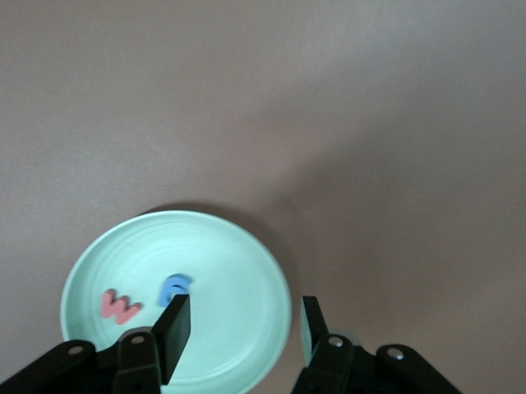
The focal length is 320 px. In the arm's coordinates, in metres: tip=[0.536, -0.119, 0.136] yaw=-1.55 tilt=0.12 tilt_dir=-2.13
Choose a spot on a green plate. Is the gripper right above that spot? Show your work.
Green plate: pixel (222, 263)
Going straight down, the gripper lands at: (240, 247)
Gap right in the picture ≈ -0.017 m
Gap up in the picture ≈ -0.017 m
Picture right, in the arm's axes = (cos(yaw), sin(yaw)) = (cos(-1.55), sin(-1.55)) = (0.021, -1.000)
Picture up, in the arm's axes = (-sin(yaw), cos(yaw)) = (1.000, 0.021)
Move = gap right × picture right + gap up × picture up = -0.017 × (0.021, -1.000) + (-0.017) × (1.000, 0.021) = (-0.017, 0.017) m
New position = tip + move = (0.536, -0.119) + (-0.017, 0.017) = (0.519, -0.102) m
Distance to move = √((-0.017)² + 0.017²) = 0.024 m
Lined up (within 0.02 m)? 0.024 ≥ 0.02, so no
